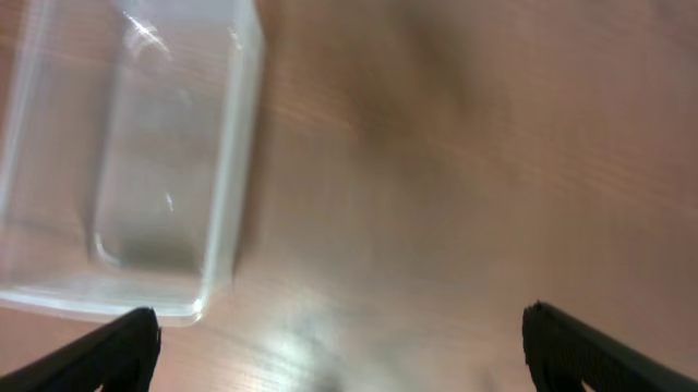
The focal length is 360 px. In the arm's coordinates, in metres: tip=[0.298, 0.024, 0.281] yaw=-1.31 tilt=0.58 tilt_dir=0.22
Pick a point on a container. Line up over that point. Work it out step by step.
Container: pixel (129, 114)
Spot straight below the gripper: (343, 261)
Error right in the image ~ -0.249 m
Error up in the image ~ 0.163 m
Image right, in the arm's axes = (cos(yaw), sin(yaw)) = (cos(-1.31), sin(-1.31)) = (0.258, -0.966)
Image up, in the arm's axes = (-sin(yaw), cos(yaw)) = (0.966, 0.258)
Move = error right * image right + error up * image up = -0.249 * (0.258, -0.966) + 0.163 * (0.966, 0.258) = (0.093, 0.283) m
Target = tip + move = (0.298, 0.024) + (0.093, 0.283) = (0.391, 0.307) m
Distance to move = sqrt(0.093**2 + 0.283**2) = 0.298 m
Lined up already (within 0.02 m)? 0.298 >= 0.02, so no
